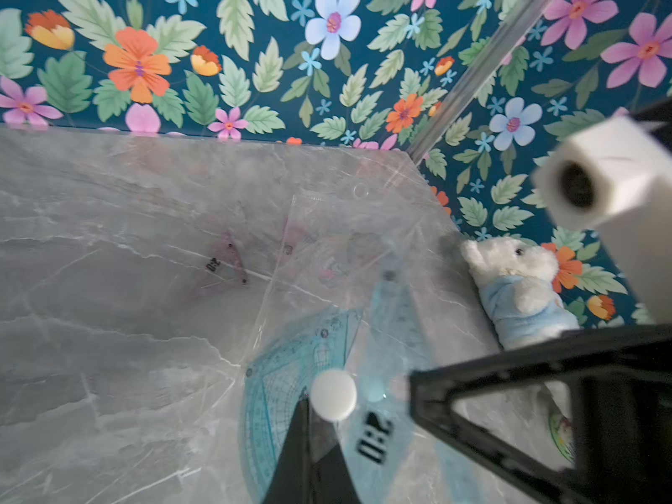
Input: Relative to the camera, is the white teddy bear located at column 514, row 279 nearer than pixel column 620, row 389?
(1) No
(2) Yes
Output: (1)
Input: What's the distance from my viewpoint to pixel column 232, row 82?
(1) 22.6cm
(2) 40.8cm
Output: (2)
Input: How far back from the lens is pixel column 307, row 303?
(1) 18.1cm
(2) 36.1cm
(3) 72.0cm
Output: (2)
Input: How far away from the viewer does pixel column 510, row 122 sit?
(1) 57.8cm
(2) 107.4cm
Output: (1)
